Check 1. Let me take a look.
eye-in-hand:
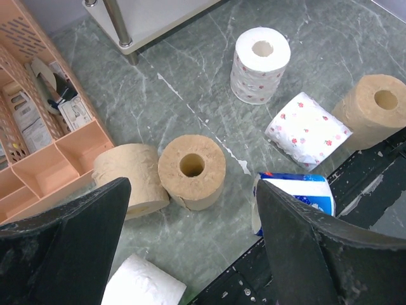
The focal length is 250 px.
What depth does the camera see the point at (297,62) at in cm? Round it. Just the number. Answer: 61
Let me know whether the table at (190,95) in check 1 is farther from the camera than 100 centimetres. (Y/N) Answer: N
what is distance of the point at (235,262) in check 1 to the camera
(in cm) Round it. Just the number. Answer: 45
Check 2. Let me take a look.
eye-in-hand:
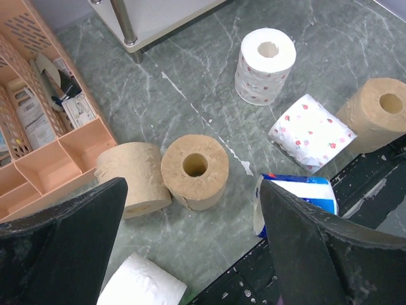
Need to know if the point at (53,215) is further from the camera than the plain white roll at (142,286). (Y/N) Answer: N
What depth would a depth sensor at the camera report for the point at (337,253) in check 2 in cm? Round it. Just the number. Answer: 6
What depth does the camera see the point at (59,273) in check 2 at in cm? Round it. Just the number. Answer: 8
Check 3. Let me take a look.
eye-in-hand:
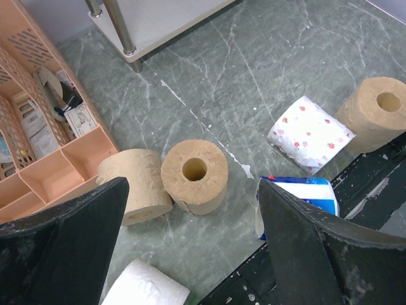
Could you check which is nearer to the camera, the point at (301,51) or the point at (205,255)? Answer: point at (205,255)
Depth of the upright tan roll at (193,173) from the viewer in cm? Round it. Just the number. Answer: 45
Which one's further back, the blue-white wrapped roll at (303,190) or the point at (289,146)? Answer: point at (289,146)
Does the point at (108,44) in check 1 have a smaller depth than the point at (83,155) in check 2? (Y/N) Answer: N
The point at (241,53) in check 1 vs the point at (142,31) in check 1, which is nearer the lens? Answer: point at (241,53) in check 1
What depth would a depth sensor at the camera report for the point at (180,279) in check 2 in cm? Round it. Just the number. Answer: 44
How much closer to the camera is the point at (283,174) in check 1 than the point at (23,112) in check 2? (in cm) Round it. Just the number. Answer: 13
